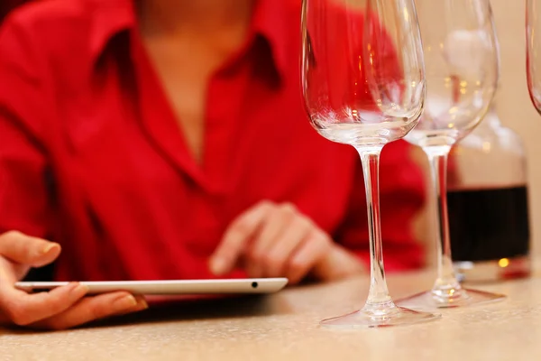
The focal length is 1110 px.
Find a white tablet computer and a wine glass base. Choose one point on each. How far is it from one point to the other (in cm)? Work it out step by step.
White tablet computer: at (172, 286), depth ≈ 69.7 cm
Wine glass base: at (379, 319), depth ≈ 66.7 cm
Offset across the image ≈ 12.7 cm
Depth offset = 69.7 - 66.7 = 3.0 cm
Total distance = √(offset across the image² + depth offset²) = √(12.7² + 3.0²) = 13.0 cm
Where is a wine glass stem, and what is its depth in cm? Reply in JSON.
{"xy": [374, 229], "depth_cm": 67.8}
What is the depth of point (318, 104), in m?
0.664
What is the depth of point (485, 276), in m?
0.915
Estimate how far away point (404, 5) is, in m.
0.666
